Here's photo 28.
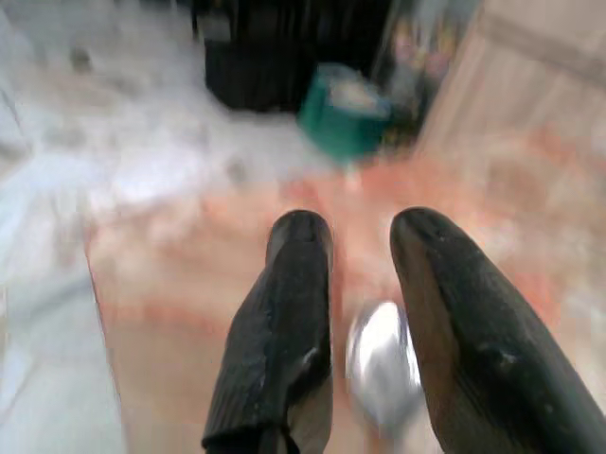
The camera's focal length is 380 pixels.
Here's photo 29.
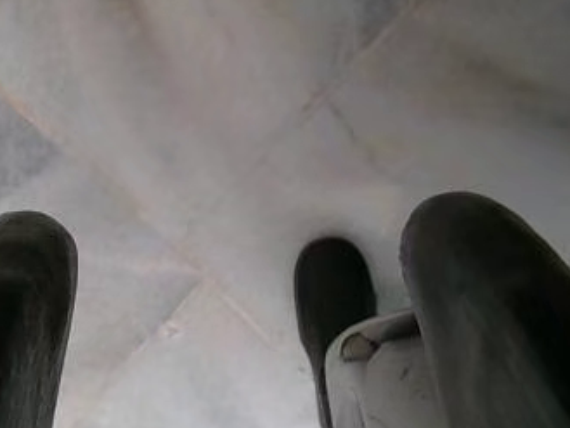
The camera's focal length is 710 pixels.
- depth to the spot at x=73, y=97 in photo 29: 62.0 cm
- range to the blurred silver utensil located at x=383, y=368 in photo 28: 19.3 cm
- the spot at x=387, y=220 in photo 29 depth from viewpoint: 64.0 cm
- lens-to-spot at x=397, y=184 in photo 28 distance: 31.9 cm
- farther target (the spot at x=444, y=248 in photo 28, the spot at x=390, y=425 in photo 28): the spot at x=390, y=425 in photo 28
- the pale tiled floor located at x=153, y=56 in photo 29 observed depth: 62.1 cm
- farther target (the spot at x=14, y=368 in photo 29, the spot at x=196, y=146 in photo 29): the spot at x=196, y=146 in photo 29
